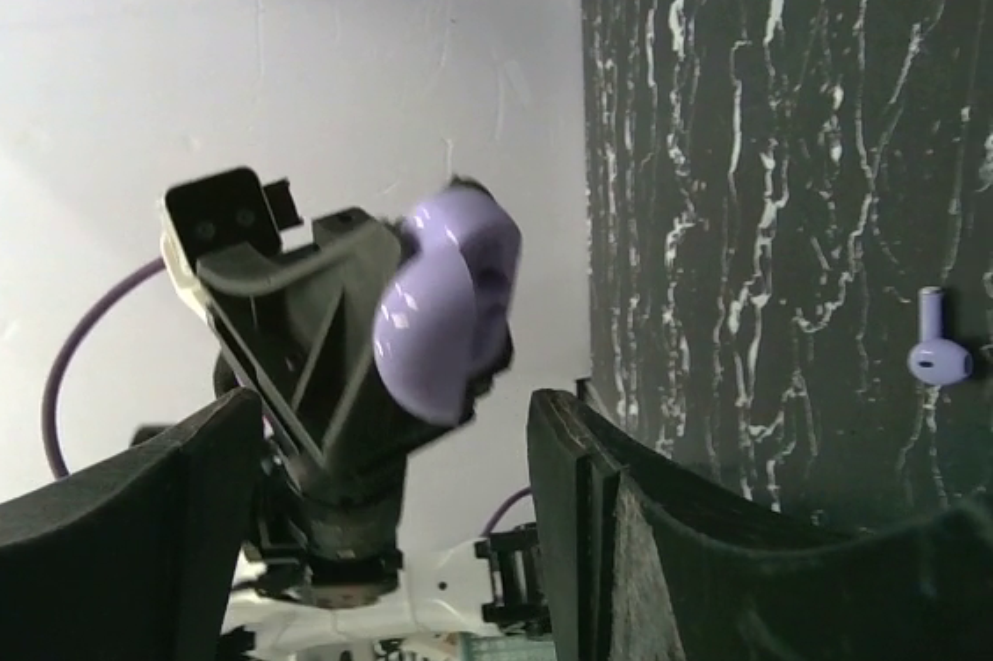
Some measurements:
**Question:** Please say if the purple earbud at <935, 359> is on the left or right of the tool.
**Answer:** right

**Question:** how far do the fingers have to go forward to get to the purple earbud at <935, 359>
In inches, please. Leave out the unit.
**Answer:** 1.9

